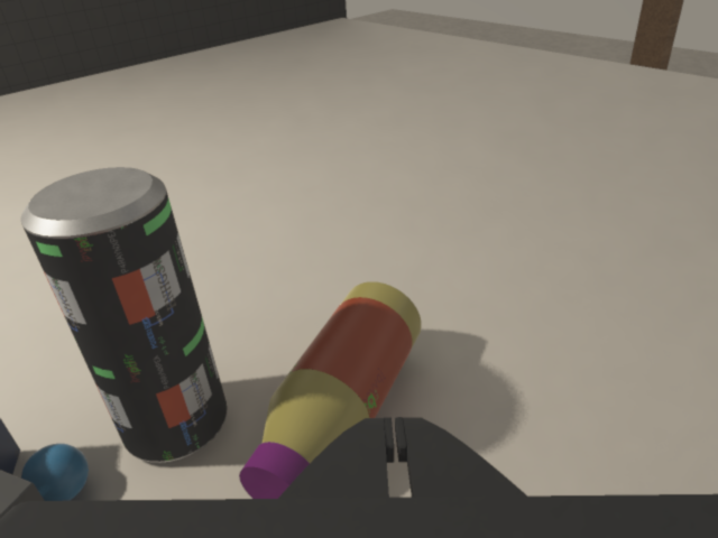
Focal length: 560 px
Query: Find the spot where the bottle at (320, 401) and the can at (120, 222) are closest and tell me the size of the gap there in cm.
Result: 2.9 cm
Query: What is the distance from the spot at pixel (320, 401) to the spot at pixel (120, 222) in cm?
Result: 10.8 cm
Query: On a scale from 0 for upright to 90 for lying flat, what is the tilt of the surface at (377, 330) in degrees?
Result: 59 deg
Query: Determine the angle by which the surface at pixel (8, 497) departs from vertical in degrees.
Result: 89 deg
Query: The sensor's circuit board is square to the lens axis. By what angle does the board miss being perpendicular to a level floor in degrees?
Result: 34 deg
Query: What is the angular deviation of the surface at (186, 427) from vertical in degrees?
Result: 0 deg
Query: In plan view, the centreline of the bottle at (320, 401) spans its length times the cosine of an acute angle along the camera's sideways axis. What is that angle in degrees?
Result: 66 deg
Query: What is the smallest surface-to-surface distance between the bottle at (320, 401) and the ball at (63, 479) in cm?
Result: 7.7 cm
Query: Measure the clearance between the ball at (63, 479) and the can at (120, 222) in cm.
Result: 1.7 cm
